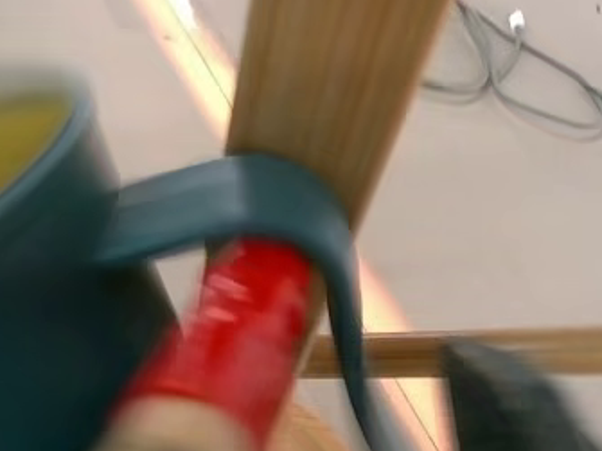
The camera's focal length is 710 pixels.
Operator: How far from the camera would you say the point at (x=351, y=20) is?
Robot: approx. 90mm
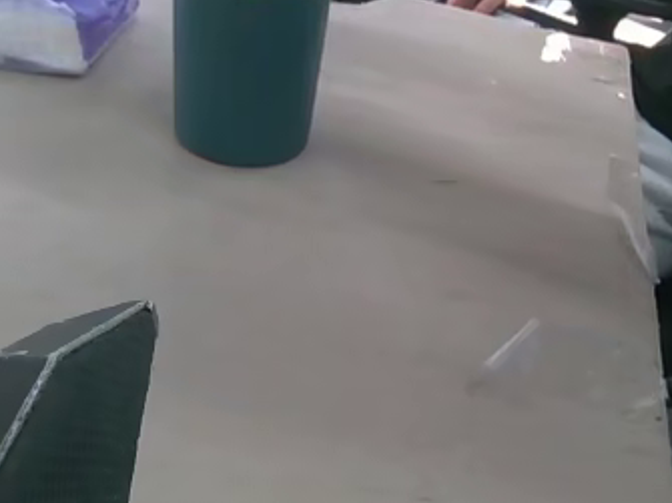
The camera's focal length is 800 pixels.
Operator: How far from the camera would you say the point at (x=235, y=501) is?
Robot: approx. 243mm
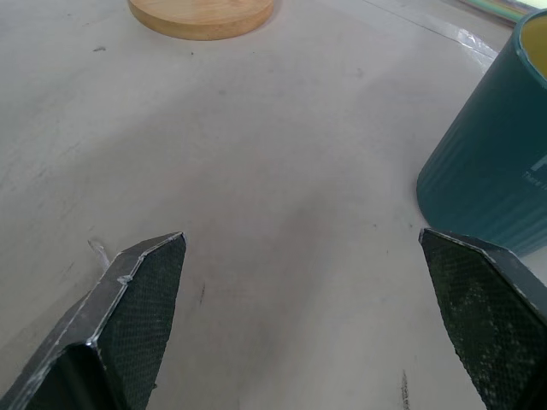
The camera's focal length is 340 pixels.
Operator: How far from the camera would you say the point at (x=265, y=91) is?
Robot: approx. 220mm
